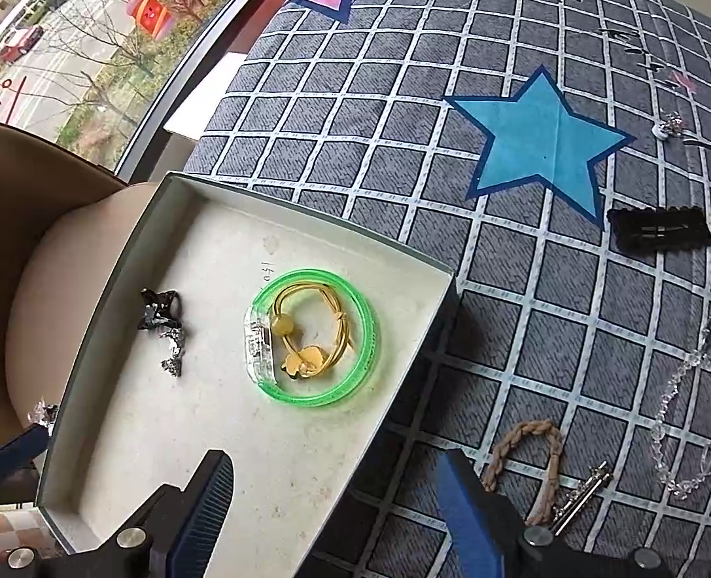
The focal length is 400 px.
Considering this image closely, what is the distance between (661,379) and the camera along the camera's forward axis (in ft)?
0.575

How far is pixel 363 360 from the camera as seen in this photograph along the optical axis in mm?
209

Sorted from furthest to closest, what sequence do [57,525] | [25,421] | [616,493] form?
[25,421]
[57,525]
[616,493]

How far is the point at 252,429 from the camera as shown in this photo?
22.2 cm

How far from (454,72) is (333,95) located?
9.5 centimetres

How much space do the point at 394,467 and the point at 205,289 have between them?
0.548 ft

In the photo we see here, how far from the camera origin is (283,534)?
19.9cm

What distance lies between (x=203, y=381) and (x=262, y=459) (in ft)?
0.211

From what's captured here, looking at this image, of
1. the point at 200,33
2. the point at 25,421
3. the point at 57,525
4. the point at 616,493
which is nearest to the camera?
the point at 616,493

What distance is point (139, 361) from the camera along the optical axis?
259mm

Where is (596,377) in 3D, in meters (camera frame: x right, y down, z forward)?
(0.132, 0.042, 0.187)

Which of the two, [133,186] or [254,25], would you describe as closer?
[133,186]

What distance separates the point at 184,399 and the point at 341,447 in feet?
0.362

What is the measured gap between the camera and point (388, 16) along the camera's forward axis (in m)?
0.308

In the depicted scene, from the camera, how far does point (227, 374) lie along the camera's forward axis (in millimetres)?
236

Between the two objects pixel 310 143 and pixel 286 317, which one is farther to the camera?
pixel 310 143

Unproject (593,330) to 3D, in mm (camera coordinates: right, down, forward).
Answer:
(131, 18, 194)

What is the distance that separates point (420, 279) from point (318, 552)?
0.547 feet

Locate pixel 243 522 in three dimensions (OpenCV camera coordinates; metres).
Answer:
(-0.067, 0.139, 0.207)

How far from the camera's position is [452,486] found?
9.9 centimetres

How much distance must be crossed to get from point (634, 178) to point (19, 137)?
702 mm

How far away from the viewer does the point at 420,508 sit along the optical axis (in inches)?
7.46

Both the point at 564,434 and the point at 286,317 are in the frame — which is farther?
the point at 286,317
